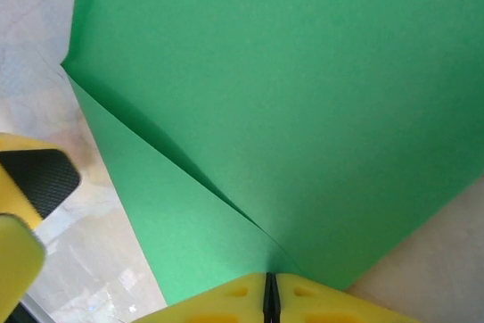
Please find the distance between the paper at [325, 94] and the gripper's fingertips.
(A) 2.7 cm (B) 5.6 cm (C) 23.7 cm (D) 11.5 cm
B
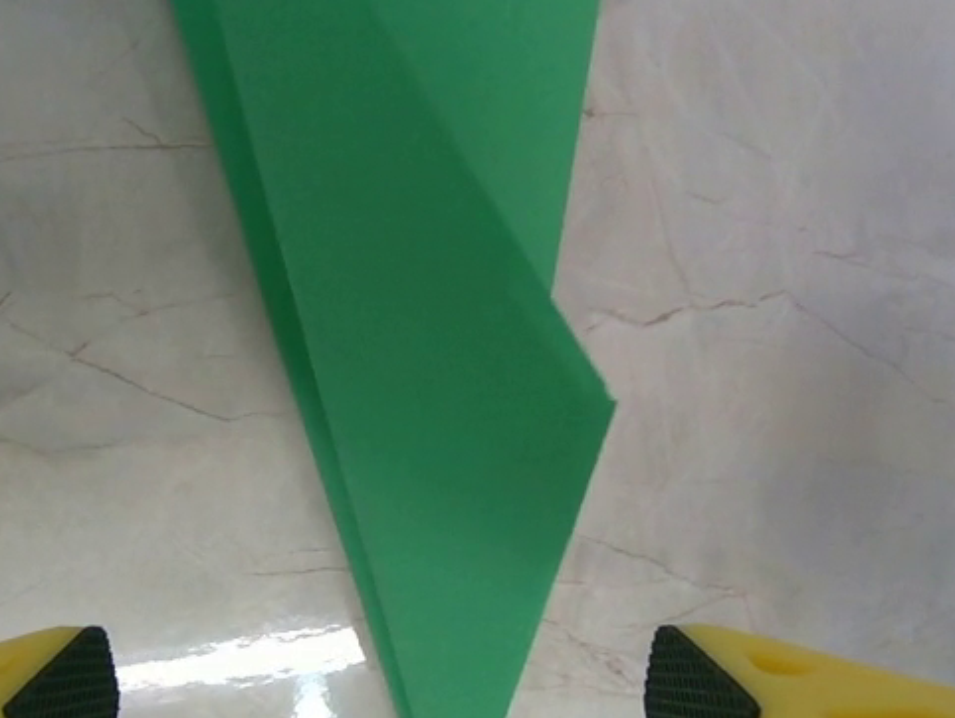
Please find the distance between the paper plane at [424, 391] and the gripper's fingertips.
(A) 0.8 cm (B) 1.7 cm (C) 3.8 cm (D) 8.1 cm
D
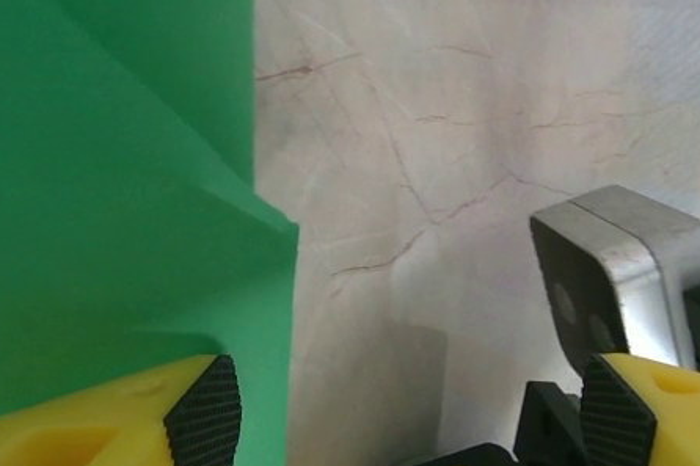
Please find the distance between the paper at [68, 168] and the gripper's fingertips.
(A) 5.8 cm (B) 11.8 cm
A
